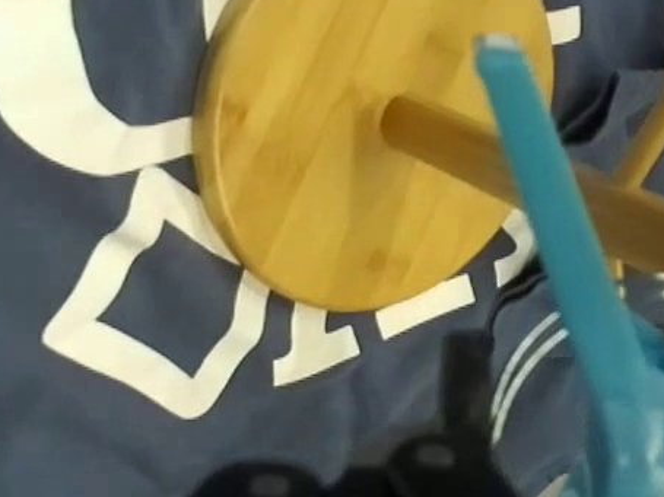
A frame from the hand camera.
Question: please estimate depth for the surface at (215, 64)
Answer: 36.8 centimeters

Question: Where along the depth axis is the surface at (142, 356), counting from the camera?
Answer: 40.6 centimeters

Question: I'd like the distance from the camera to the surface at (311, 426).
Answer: 46.8 centimeters

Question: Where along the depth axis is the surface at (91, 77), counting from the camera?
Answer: 35.4 centimeters

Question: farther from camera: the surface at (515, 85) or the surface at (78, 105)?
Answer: the surface at (78, 105)

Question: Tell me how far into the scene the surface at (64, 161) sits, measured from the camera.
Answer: 36.0 centimeters

